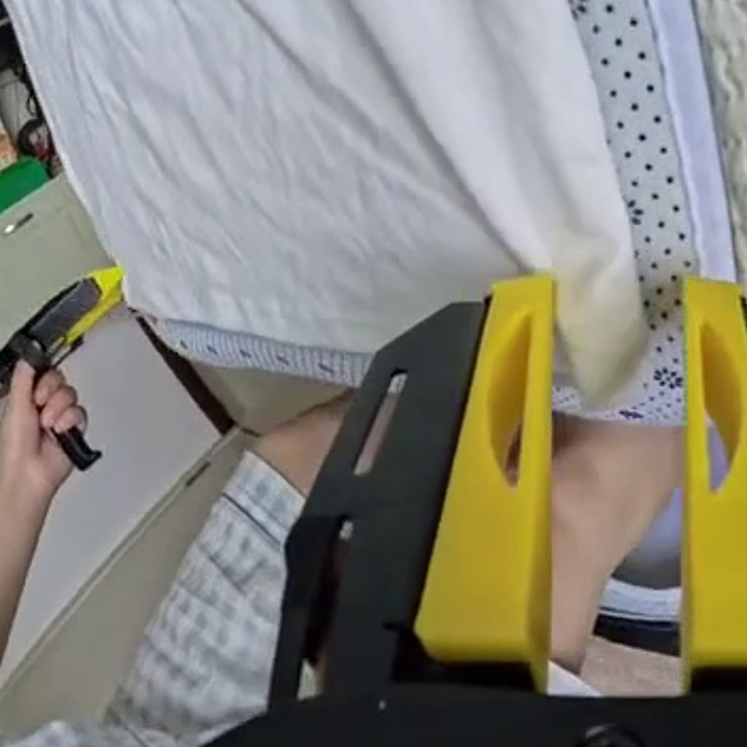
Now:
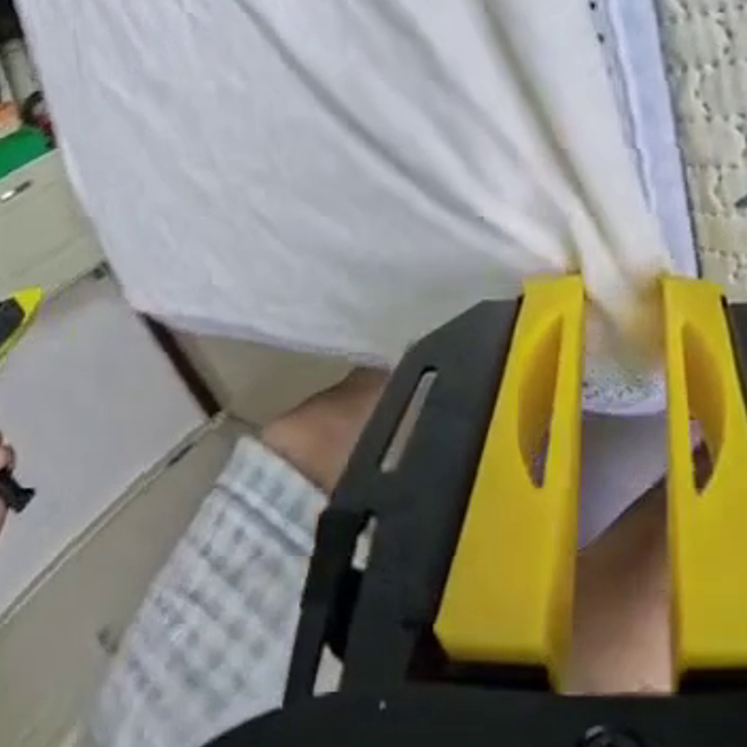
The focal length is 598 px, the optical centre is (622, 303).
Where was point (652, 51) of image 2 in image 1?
[706, 129]
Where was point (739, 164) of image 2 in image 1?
out of view
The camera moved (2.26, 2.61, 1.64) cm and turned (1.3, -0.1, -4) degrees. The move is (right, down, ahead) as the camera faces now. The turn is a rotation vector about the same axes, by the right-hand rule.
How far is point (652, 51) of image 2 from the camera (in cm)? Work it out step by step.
Same point in image 1: (706, 129)
Lens distortion: too large to triangulate
Depth ≈ 16.8 cm
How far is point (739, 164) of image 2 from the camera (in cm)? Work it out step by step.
Same point in image 1: out of view, so can't triangulate
Depth ≈ 17.7 cm
